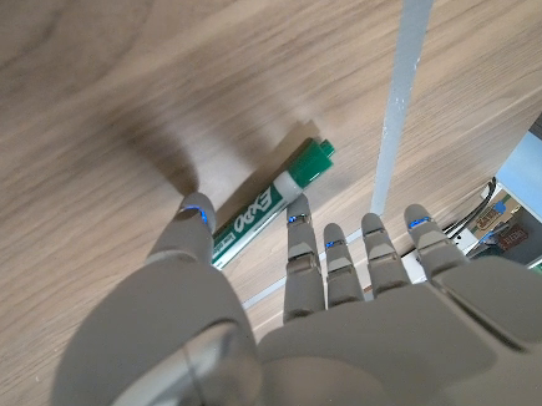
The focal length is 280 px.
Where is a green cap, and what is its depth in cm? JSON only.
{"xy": [314, 162], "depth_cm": 16.1}
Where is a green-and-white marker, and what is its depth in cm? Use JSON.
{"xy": [242, 229], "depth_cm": 17.3}
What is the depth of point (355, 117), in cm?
16.9
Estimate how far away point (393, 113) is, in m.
0.185
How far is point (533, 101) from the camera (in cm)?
27.9
